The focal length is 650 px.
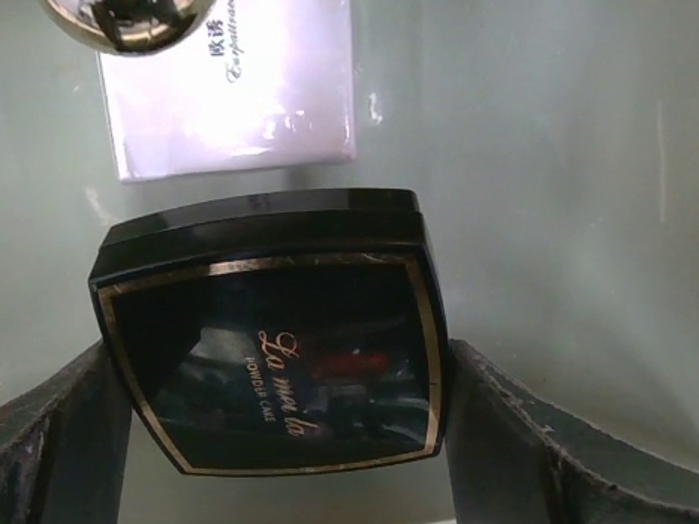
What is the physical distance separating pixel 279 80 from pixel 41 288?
0.324 ft

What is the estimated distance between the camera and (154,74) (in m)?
0.138

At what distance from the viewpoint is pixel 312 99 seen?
0.142 m

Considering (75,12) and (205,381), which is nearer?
(75,12)

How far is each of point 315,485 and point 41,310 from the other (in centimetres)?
9.8

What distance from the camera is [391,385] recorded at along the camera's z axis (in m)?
0.127

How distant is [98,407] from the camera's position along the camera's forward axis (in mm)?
108

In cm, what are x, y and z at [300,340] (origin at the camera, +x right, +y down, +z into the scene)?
(-0.9, 1.5, 12.1)

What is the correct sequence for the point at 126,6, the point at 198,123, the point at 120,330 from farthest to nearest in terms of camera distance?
the point at 198,123 > the point at 120,330 > the point at 126,6

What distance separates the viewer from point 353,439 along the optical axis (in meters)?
0.134

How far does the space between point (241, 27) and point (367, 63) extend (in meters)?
0.059

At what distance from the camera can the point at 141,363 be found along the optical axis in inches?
4.77

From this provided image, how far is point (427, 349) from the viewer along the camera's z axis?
0.406ft

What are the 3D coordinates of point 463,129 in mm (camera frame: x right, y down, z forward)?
(33, -39, 191)

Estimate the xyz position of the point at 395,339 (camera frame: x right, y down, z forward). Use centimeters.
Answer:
(0.8, 1.4, 12.2)

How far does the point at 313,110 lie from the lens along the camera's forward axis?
14.2 cm

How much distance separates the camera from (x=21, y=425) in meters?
0.089

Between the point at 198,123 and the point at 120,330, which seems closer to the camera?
the point at 120,330

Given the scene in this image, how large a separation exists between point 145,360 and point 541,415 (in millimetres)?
71

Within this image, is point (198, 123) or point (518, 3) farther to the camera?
point (518, 3)

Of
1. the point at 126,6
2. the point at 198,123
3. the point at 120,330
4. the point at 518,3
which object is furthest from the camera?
the point at 518,3

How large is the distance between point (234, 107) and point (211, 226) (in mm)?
35

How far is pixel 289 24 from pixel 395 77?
5.8 centimetres
